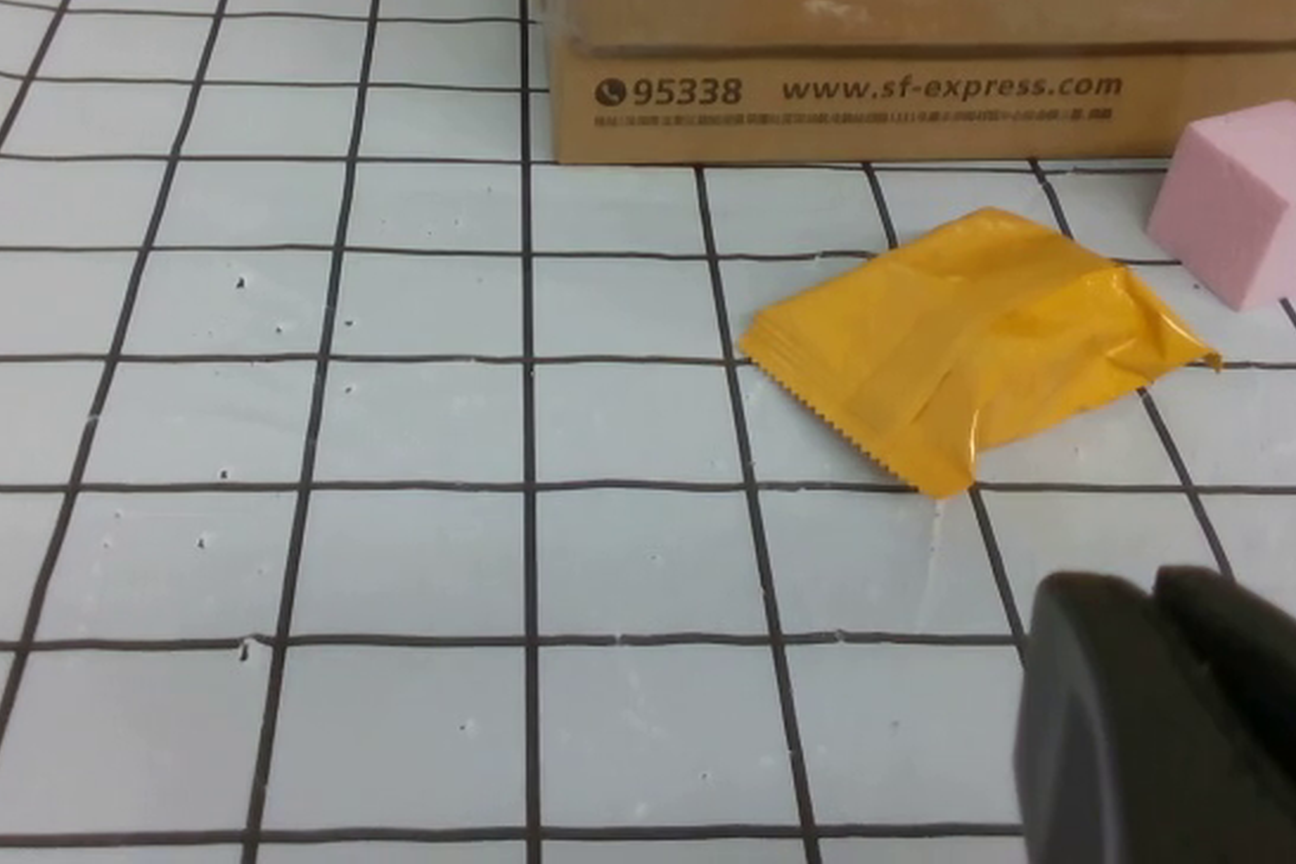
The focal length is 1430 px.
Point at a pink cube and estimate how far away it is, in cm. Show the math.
Location: (1256, 200)
Edge pixels: (1246, 110), (1246, 308)
Size in the image = 308 - 110 = 198 px
Actual size ≈ 5.1 cm
Depth = focal length × actual size / size in the image = 1430 × 5.1 / 198 = 36.8 cm
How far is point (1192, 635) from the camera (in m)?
0.098
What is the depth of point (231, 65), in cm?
42.8
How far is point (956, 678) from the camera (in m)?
0.276
